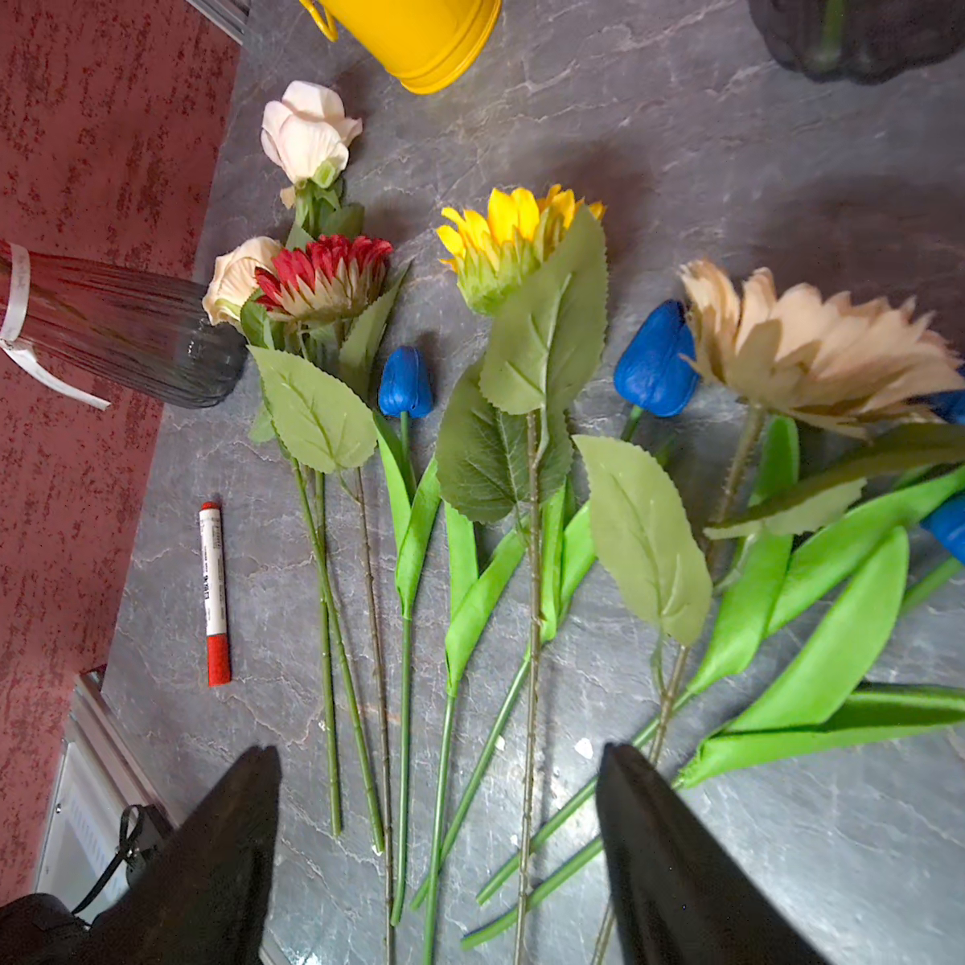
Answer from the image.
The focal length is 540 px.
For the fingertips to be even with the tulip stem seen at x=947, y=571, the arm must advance 3.4 in.
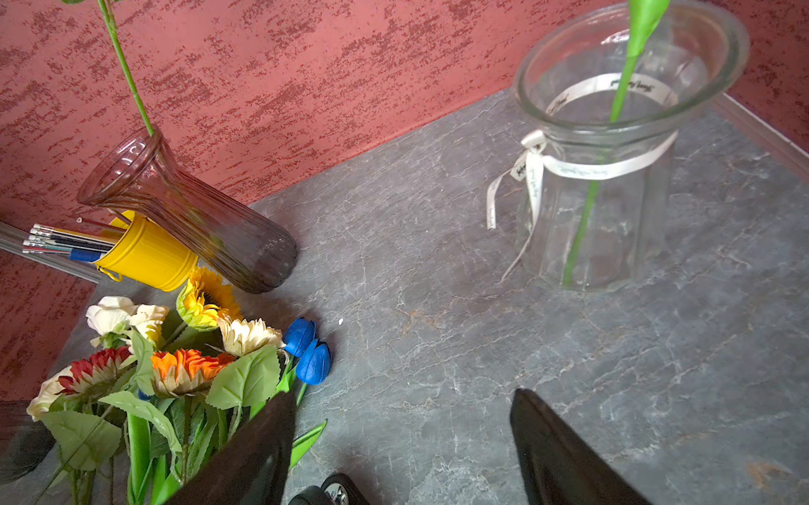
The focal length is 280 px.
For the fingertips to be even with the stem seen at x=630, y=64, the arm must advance 4.8 in.
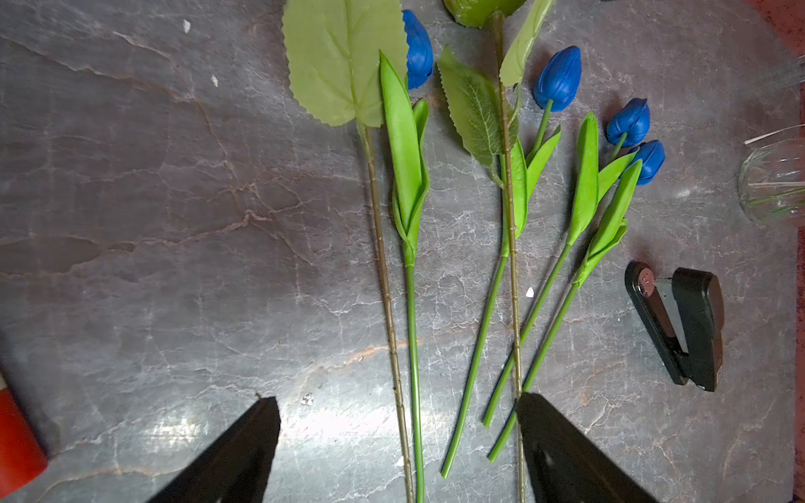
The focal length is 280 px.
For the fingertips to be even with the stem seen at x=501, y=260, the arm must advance 5.3 in.
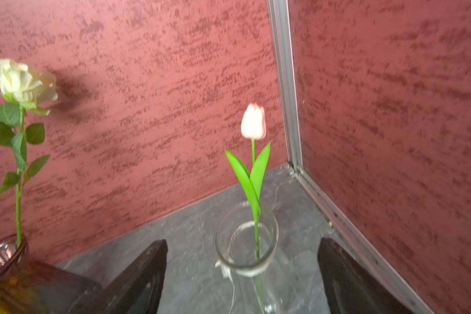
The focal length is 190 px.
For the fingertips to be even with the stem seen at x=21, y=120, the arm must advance 8.5 in.
